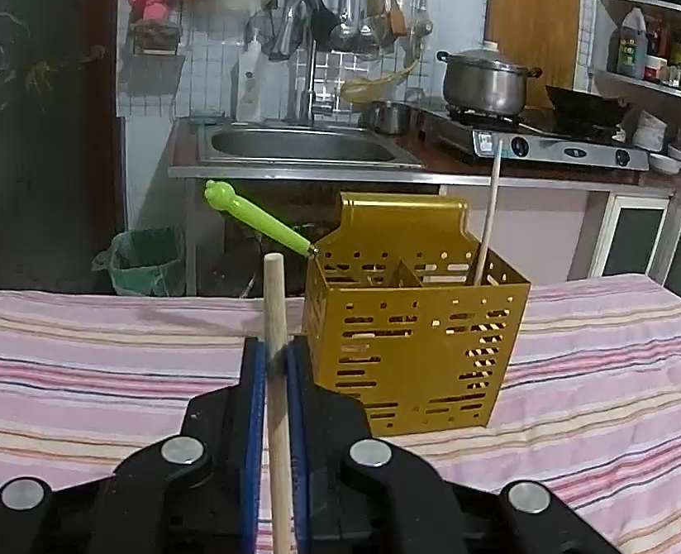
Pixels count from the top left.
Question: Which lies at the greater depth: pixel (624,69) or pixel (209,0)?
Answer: pixel (624,69)

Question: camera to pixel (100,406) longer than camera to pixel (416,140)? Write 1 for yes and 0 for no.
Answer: 0

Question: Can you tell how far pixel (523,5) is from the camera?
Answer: 1.56 m

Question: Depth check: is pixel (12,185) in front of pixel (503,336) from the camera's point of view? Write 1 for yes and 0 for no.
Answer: 0

